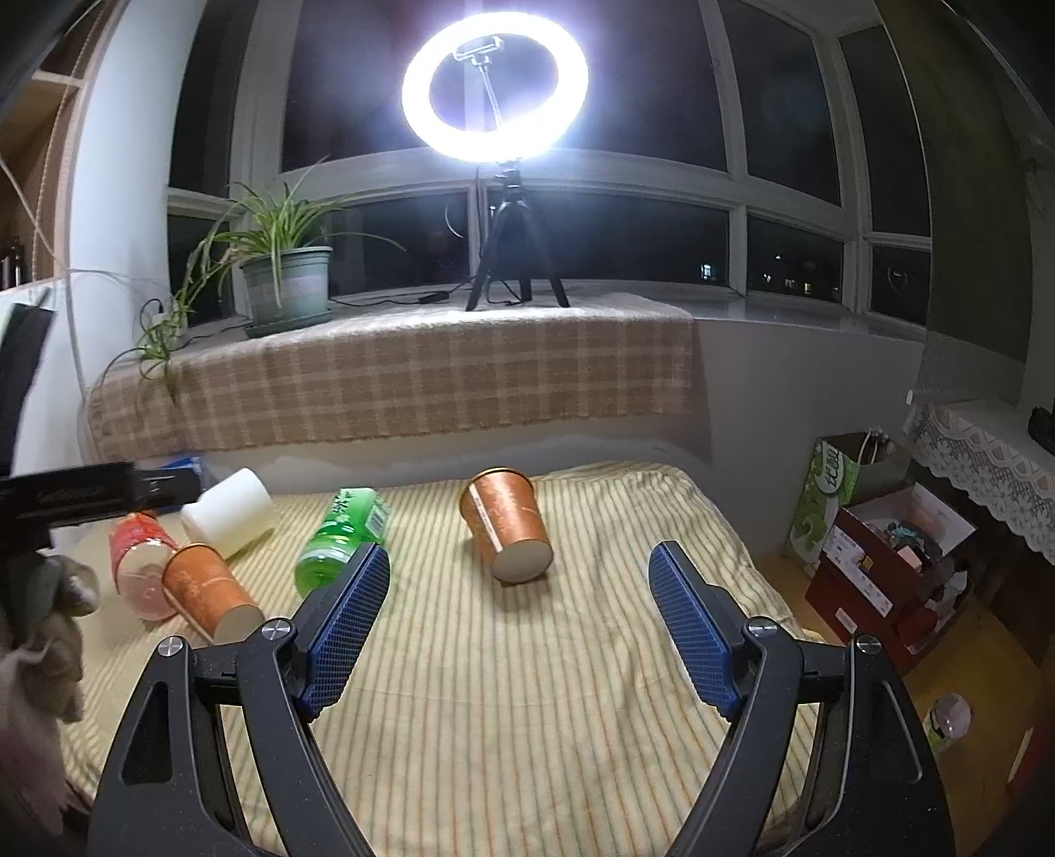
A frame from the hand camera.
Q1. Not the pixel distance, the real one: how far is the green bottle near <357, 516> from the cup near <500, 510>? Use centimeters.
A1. About 12.1 centimetres

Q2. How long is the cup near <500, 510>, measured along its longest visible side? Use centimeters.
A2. About 10.1 centimetres

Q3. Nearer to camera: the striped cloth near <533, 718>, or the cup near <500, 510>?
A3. The striped cloth

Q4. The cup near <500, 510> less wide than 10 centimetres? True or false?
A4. True

